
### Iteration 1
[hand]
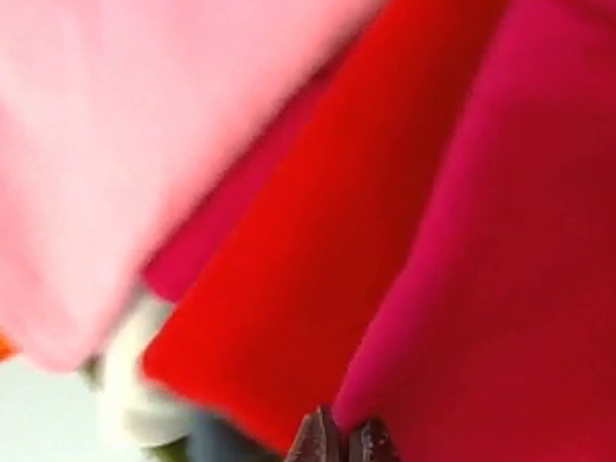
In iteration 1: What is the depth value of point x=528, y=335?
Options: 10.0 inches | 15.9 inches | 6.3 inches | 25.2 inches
6.3 inches

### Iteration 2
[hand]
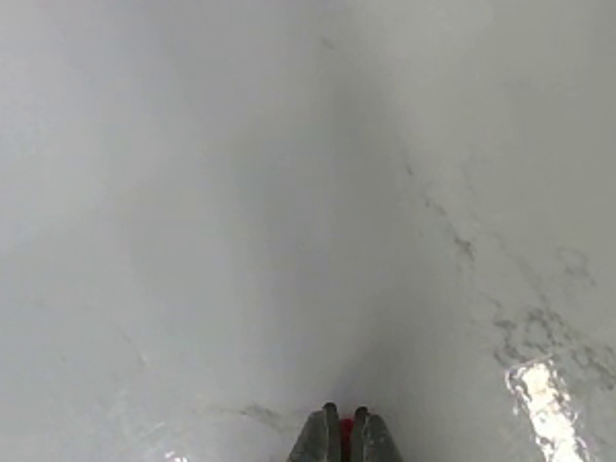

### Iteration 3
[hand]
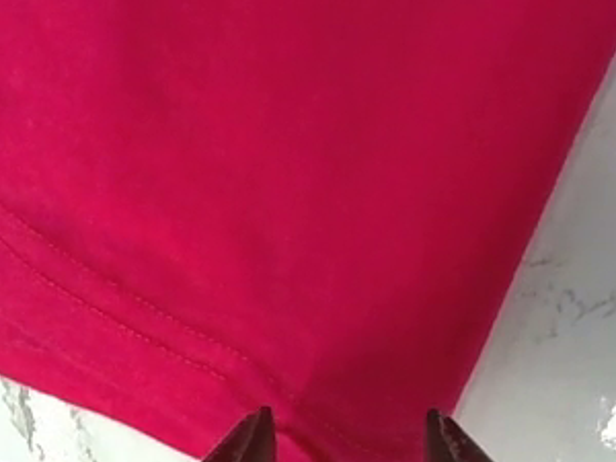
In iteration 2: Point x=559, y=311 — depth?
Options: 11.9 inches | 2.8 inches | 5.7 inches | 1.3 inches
5.7 inches
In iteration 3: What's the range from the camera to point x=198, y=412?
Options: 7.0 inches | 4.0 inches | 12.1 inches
7.0 inches
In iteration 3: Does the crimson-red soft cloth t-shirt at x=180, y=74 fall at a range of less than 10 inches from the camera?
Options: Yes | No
Yes
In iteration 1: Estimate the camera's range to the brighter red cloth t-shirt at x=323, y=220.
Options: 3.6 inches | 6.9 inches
6.9 inches
